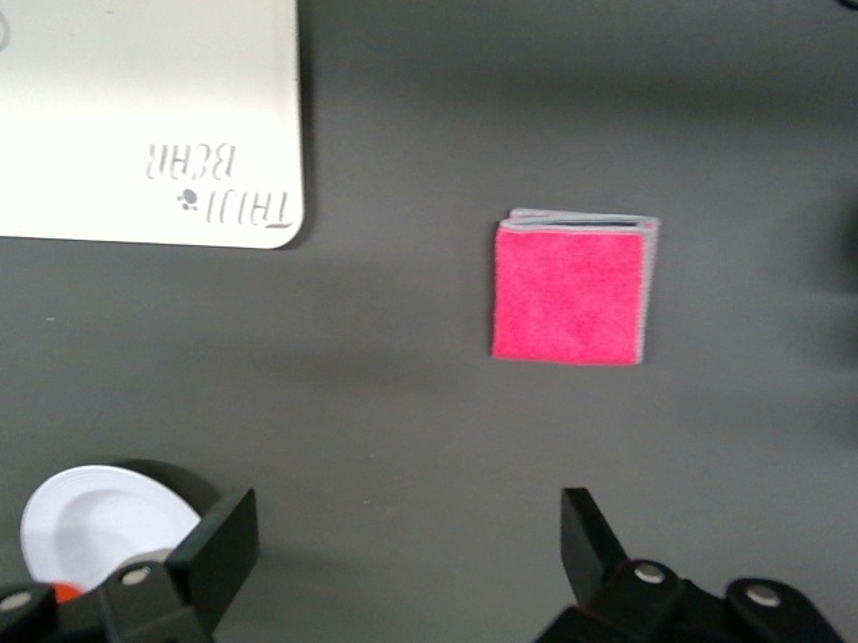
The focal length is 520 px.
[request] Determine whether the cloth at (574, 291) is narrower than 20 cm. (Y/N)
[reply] Y
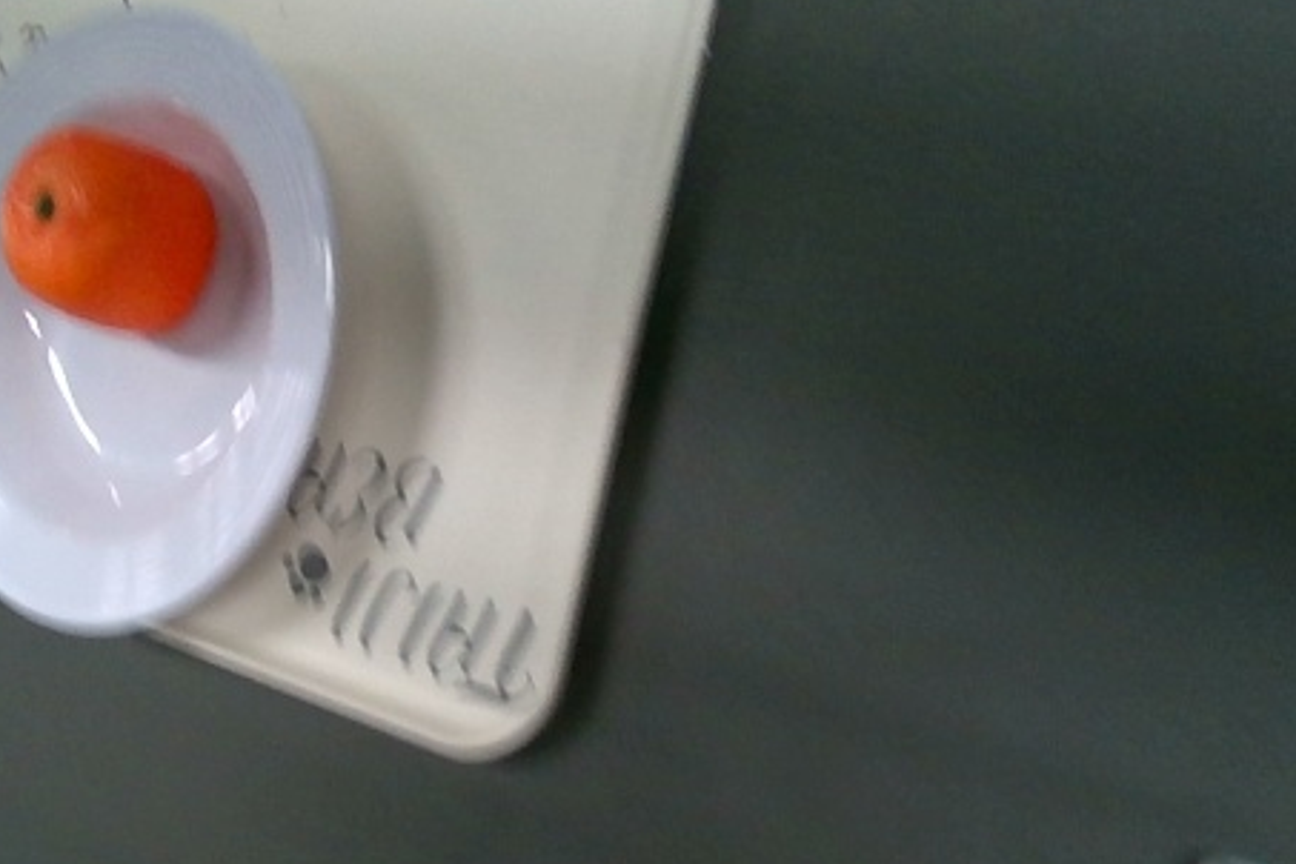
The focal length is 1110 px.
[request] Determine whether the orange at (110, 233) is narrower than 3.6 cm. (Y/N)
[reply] N
